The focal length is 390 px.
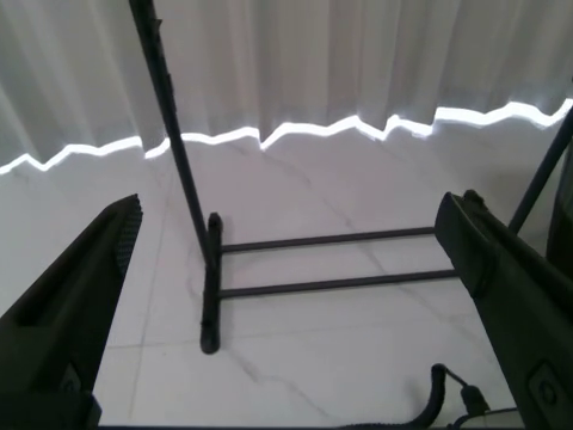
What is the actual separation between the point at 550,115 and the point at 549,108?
0.088 feet

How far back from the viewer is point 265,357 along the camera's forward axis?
2.619ft

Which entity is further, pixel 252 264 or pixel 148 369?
pixel 252 264

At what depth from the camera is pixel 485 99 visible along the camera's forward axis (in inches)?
56.52

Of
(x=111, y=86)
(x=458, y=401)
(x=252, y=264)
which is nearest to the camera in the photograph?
(x=458, y=401)

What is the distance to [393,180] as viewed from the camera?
4.010ft

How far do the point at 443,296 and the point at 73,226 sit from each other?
102.1 cm

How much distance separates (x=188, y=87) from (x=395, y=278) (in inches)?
35.87

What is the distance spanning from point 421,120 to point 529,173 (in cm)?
39.2

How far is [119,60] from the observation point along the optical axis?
1171 mm

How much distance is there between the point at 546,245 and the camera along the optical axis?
0.970 metres

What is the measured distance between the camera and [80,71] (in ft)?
3.920

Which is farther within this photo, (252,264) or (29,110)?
(29,110)

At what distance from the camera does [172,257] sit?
101.3 cm

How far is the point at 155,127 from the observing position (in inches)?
52.99

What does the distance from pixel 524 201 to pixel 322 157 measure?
2.053 feet

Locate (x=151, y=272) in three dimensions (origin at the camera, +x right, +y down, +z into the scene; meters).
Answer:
(-0.348, 0.150, 0.974)

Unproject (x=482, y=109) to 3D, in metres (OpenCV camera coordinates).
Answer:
(0.719, -0.388, 1.456)

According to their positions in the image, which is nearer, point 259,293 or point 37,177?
point 259,293

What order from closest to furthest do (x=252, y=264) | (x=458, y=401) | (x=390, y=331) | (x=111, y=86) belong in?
(x=458, y=401)
(x=390, y=331)
(x=252, y=264)
(x=111, y=86)

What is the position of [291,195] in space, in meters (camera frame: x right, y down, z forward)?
(0.018, -0.060, 1.184)

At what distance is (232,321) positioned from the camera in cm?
86.4

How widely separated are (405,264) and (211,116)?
833 mm
